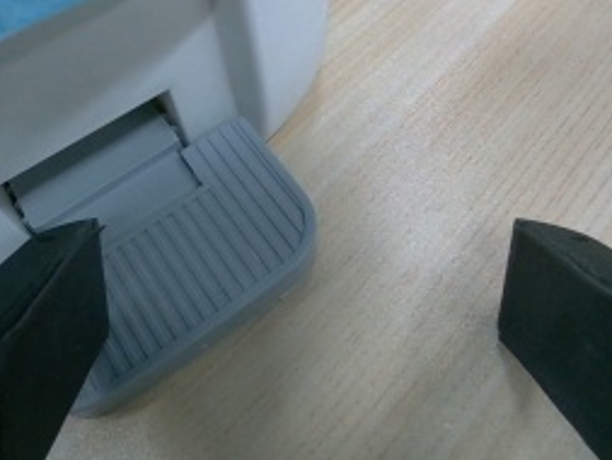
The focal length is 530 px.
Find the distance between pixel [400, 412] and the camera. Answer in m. 0.103 m
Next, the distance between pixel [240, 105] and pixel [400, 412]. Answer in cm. 7.4 cm
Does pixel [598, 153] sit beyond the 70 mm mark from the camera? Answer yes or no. yes
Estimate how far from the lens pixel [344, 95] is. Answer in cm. 14.6 cm
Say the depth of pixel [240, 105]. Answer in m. 0.120 m
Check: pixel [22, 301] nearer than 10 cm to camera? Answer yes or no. yes
